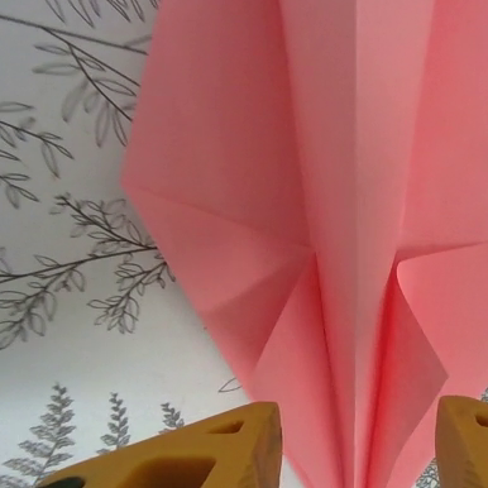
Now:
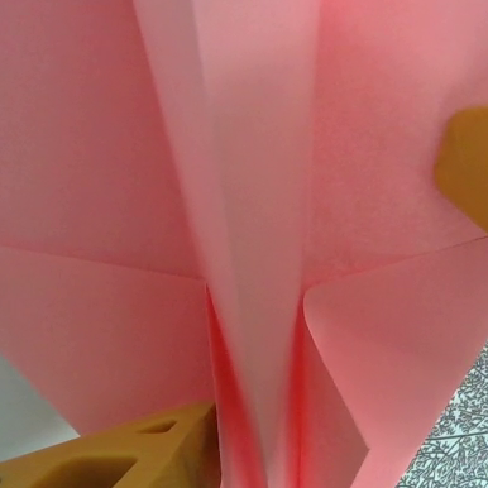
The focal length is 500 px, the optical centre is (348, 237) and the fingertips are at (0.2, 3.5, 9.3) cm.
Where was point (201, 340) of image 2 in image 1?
[305, 297]
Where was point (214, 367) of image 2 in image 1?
[313, 318]
